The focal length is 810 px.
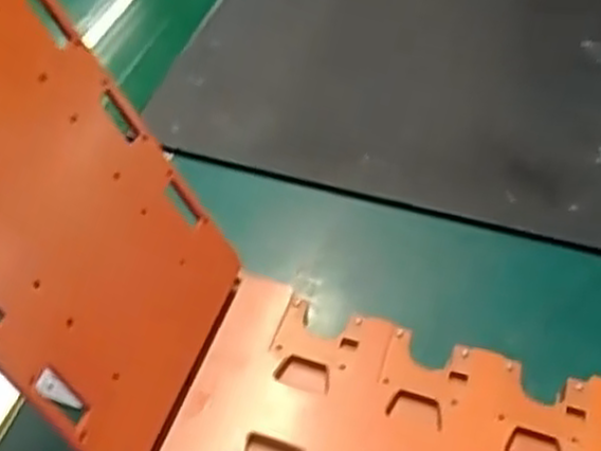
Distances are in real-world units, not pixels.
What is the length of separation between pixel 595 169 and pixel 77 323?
1.431ft

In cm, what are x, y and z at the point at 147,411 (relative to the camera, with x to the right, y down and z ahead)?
(-7.3, 8.9, 37.9)

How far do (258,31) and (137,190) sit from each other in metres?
0.526

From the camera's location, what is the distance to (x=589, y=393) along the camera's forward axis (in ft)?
1.457

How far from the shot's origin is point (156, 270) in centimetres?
41.0

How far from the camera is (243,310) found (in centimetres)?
45.8

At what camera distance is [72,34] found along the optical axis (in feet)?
1.278

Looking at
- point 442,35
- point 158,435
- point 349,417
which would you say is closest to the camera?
point 158,435

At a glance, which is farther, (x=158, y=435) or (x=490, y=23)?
(x=490, y=23)

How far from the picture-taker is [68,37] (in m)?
0.390

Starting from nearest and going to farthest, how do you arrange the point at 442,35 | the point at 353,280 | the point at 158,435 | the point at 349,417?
the point at 158,435 < the point at 349,417 < the point at 353,280 < the point at 442,35

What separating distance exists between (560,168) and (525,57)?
305mm

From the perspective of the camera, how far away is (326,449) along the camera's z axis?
40.2 cm

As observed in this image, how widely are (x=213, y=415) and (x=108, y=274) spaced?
0.299 feet

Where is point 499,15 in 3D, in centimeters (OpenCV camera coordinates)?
(20.8, -22.2, 88.8)

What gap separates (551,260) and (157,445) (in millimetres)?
300

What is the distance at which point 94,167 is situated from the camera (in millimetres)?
390

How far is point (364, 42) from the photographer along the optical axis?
2.972ft

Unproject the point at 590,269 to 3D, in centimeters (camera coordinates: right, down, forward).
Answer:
(18.7, 2.9, 54.9)

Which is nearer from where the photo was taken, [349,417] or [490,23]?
[349,417]

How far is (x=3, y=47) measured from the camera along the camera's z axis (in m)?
0.354

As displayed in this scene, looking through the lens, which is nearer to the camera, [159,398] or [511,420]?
[159,398]

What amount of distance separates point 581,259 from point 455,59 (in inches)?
15.07
